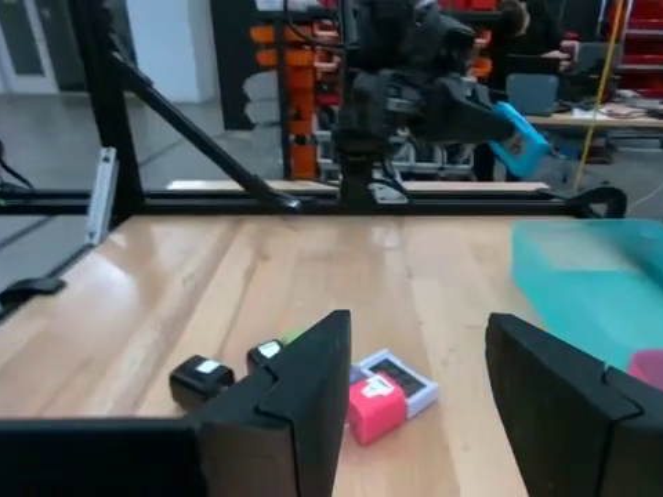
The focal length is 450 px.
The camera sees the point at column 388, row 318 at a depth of 45.7 cm.
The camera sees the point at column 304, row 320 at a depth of 45.8 cm.
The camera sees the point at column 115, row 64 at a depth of 63.5 cm.
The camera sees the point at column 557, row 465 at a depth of 6.9 cm.
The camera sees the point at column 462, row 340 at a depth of 41.9 cm.
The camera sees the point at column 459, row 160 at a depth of 219.3 cm.
